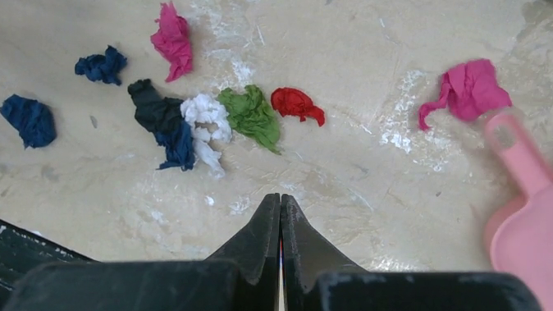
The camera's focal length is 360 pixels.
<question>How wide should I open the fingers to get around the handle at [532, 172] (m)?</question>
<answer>I'd put it at 0.031 meters.</answer>
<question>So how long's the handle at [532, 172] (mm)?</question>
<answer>Probably 75 millimeters.</answer>
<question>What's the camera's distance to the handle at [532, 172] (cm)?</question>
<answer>The depth is 30.9 centimeters.</answer>
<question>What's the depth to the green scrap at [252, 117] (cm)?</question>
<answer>Somewhere near 33.4 centimeters.</answer>
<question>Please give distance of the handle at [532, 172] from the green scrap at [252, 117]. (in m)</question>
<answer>0.253 meters</answer>
